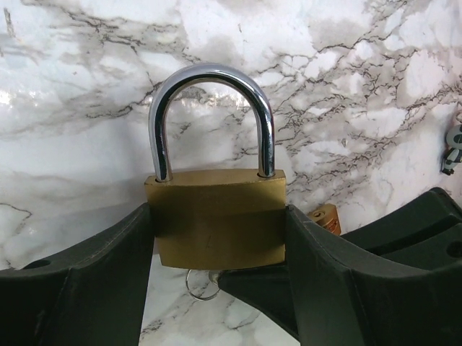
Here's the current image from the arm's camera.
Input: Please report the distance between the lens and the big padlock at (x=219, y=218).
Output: 13 cm
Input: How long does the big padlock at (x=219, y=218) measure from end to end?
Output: 10 cm
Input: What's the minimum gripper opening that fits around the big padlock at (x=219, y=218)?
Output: 5 cm
